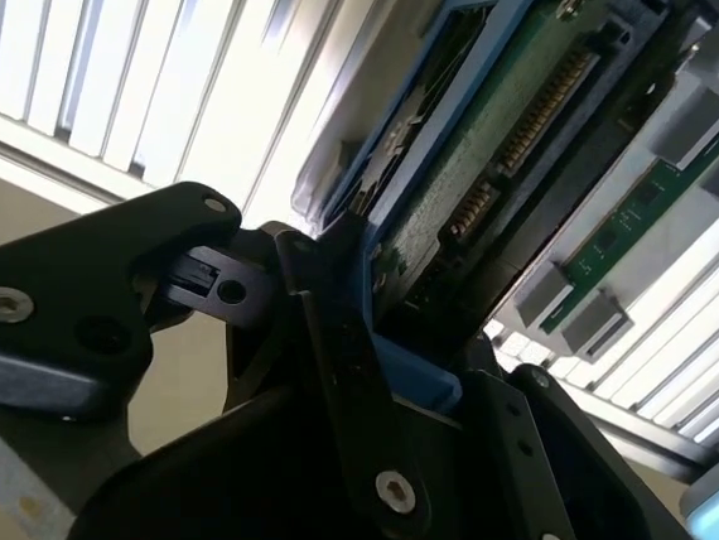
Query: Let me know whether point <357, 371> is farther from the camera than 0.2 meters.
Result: No
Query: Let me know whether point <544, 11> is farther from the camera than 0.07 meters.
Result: Yes
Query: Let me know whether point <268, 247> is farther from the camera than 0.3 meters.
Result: No
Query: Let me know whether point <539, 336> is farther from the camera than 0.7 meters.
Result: No
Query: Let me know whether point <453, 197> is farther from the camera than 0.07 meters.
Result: Yes
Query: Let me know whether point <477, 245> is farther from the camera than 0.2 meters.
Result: No
